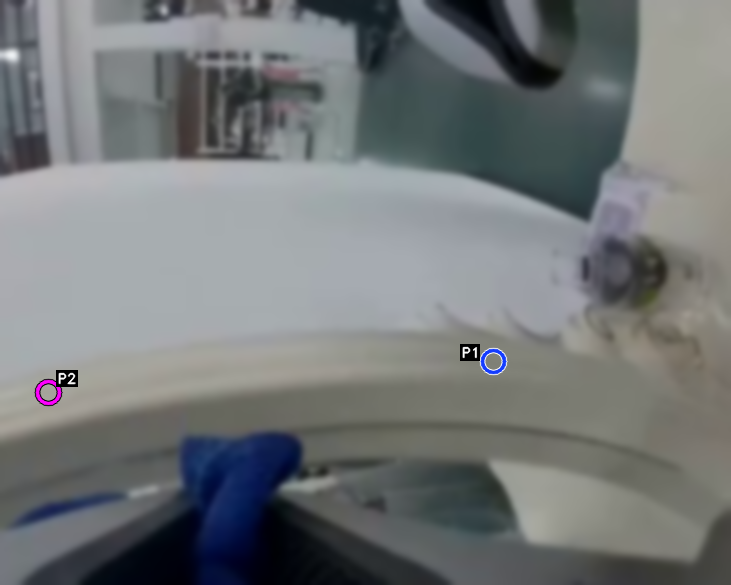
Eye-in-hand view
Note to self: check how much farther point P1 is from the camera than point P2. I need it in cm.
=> 10.8 cm
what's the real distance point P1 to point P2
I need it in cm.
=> 23.5 cm
